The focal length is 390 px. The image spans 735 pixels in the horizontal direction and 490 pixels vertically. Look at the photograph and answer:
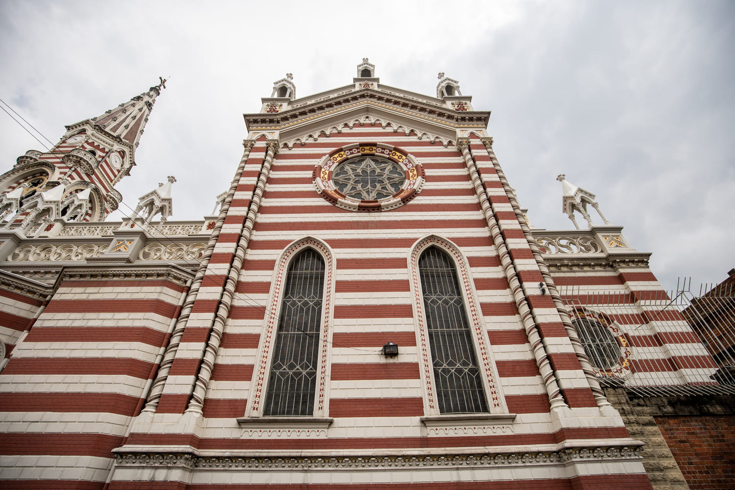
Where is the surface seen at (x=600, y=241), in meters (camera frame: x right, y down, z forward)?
(8.05, -0.11, 13.41)

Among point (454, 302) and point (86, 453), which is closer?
point (86, 453)

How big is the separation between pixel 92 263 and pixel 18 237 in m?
3.97

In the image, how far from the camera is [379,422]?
8.73 m

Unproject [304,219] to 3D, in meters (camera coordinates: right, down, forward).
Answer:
(-2.10, -0.84, 12.95)

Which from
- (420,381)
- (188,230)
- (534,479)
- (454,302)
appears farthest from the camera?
(188,230)

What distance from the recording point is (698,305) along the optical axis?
11.0m

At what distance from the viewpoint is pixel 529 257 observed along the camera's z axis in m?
11.3

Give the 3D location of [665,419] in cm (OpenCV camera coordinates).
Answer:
(652, 383, 848)

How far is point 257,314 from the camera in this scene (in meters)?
10.6

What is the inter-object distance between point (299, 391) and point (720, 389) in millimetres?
10032

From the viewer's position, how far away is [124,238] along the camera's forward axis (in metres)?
12.6

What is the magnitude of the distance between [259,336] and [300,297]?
5.46 ft

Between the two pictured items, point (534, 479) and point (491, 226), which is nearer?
point (534, 479)

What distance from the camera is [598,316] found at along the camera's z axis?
12.0 m

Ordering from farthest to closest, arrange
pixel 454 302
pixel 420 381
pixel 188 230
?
pixel 188 230 > pixel 454 302 > pixel 420 381

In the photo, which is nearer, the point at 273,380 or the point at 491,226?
the point at 273,380

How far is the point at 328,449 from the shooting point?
834 centimetres

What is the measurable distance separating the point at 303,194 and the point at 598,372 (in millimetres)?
10621

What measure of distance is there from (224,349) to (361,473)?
4.48 metres

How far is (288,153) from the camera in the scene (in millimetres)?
15523

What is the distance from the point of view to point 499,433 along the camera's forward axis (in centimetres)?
858

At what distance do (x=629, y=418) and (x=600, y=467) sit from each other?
1.55 metres
